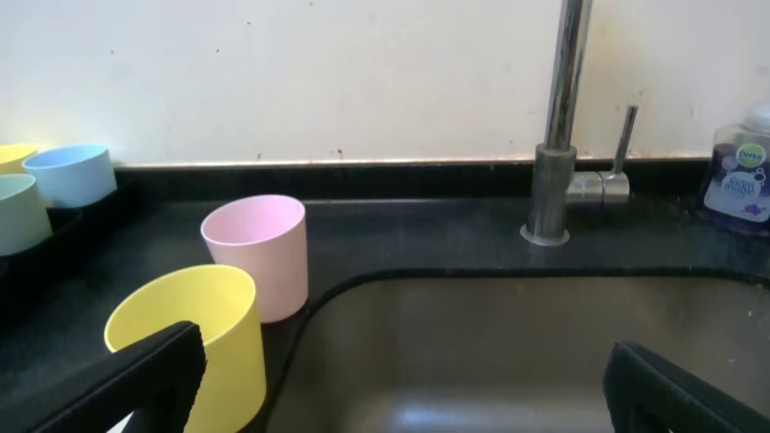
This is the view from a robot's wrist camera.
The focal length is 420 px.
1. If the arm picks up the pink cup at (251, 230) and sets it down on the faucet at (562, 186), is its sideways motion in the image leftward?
no
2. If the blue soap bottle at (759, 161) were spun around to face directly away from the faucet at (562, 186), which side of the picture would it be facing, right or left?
right
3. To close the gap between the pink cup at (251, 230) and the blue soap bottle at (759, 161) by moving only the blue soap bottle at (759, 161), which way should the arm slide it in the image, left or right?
left
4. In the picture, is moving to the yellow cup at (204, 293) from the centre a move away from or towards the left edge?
towards
